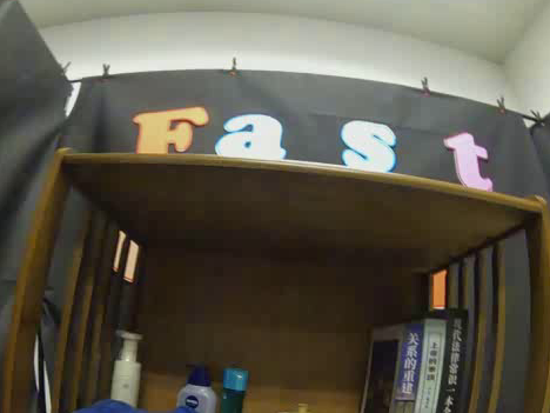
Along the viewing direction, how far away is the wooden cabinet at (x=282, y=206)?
46.0 cm

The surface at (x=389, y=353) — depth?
52.4 cm

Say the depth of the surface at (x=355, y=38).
195.4 cm

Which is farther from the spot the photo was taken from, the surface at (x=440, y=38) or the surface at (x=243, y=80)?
The surface at (x=440, y=38)

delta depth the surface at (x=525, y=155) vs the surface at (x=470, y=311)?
91.1 cm

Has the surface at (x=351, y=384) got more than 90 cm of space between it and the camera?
No

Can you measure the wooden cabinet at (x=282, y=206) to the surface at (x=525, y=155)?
150.7 cm

